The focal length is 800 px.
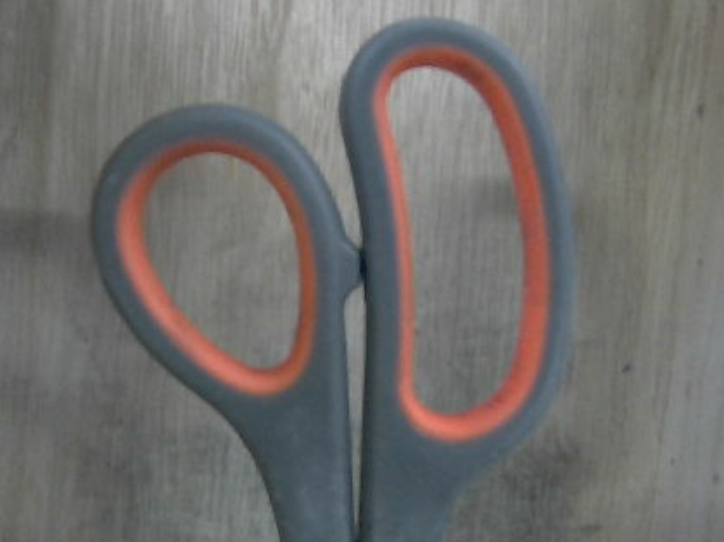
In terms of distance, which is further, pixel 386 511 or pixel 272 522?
pixel 272 522

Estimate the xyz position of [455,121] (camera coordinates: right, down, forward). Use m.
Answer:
(0.021, -0.035, 0.190)

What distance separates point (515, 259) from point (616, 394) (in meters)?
0.043

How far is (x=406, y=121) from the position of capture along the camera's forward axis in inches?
7.43

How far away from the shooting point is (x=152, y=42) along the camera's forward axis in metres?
0.179

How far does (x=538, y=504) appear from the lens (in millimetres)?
203

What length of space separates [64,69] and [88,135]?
1.5 cm

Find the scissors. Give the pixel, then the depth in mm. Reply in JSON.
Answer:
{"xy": [334, 460], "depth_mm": 127}

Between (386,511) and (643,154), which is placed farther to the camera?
(643,154)

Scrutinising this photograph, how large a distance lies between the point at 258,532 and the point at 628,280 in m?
0.109

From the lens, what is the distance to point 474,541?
0.201 meters

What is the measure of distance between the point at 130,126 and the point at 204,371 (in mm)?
79

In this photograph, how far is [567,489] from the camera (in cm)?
20.4

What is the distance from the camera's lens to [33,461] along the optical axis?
18.3cm

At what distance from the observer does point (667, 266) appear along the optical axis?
202 mm

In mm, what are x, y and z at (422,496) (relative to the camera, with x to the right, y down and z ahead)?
(10, 36, 130)

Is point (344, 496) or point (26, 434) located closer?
point (344, 496)

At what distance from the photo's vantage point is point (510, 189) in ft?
0.635
